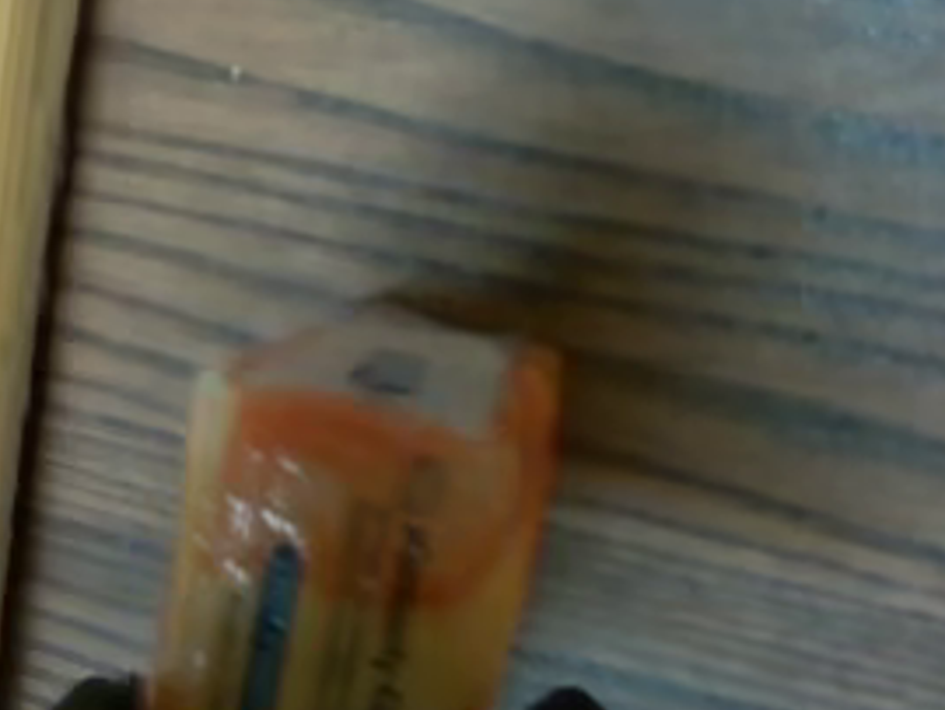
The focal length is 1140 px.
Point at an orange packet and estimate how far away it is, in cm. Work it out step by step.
Pixel: (372, 428)
Opposite edges: (165, 616), (505, 667)
Size in pixels = √((505 − 165)² + (667 − 616)²) = 344 px
True size ≈ 2.5 cm
Distance from the camera = focal length × true size ÷ size in pixels = 1140 × 2.5 ÷ 344 = 8.3 cm
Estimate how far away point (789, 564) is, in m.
0.123
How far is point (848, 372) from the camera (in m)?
0.120
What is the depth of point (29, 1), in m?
0.122
